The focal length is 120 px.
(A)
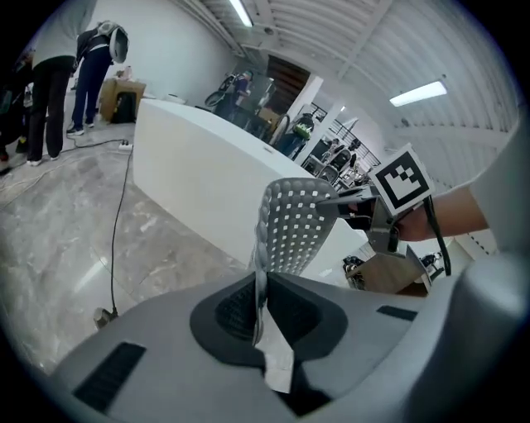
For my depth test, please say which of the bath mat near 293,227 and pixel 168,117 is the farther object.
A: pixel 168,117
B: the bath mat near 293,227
A: pixel 168,117
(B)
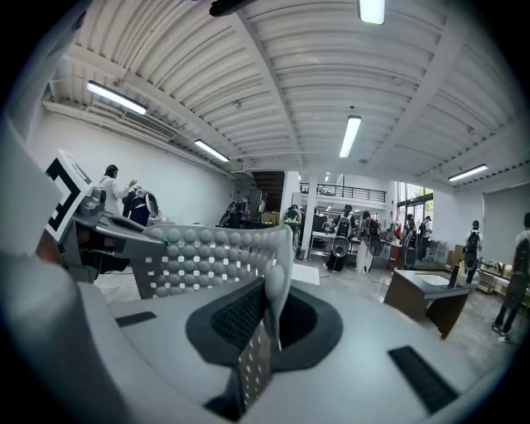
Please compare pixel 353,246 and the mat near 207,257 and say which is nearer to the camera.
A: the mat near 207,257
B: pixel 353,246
A: the mat near 207,257
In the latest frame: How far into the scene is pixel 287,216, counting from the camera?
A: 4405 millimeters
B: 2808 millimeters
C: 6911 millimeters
B: 2808 millimeters
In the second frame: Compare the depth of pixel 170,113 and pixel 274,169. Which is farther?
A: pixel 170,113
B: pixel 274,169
B: pixel 274,169
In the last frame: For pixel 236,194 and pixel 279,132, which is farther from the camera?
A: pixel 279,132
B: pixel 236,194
B: pixel 236,194
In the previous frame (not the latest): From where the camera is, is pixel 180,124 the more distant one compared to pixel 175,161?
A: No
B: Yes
A: No
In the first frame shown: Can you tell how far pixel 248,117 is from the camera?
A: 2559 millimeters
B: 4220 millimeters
A: 2559 millimeters
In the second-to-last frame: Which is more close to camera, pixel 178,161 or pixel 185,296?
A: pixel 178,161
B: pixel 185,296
B: pixel 185,296
